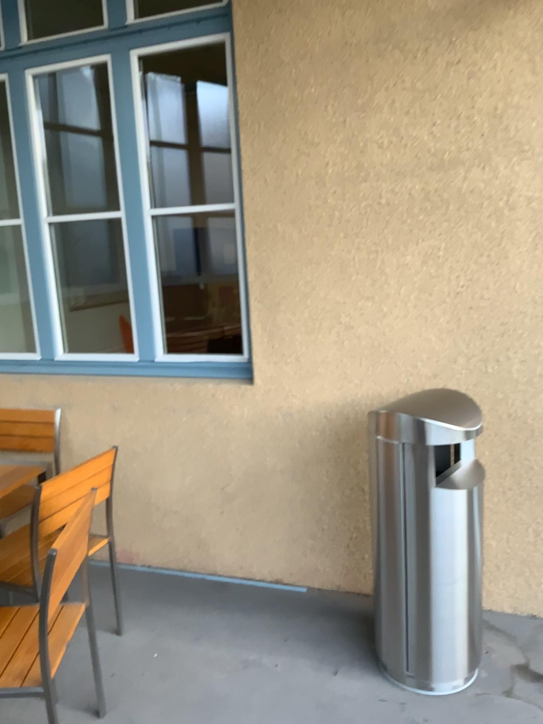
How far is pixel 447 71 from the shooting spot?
233 centimetres

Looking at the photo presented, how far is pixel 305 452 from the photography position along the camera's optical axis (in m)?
2.81

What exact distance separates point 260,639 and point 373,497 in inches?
31.9

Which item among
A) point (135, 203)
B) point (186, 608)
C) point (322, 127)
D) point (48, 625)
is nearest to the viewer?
point (48, 625)

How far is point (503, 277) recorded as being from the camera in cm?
238

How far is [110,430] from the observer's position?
10.3 ft

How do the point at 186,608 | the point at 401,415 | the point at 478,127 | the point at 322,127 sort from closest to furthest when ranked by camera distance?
the point at 401,415 → the point at 478,127 → the point at 322,127 → the point at 186,608

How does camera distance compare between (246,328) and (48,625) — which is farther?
(246,328)

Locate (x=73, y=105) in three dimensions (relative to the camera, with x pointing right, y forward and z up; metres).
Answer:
(-1.46, 4.49, 1.85)

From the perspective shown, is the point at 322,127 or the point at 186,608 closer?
the point at 322,127

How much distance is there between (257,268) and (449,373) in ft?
3.13

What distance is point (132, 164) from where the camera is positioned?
2.99 meters

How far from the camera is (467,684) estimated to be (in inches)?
87.8

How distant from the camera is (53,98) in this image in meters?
4.44

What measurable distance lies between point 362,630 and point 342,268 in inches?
60.6

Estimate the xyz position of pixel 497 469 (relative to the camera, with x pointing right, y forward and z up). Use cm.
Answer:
(95, 253, -48)

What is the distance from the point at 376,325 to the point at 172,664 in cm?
160

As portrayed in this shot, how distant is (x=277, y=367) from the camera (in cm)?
278

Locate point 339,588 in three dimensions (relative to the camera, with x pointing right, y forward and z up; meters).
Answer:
(0.33, 2.87, -1.11)

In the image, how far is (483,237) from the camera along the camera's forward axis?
94.0 inches

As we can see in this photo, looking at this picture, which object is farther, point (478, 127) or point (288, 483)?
point (288, 483)

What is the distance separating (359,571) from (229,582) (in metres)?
0.65

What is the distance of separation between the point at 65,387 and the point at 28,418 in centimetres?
28
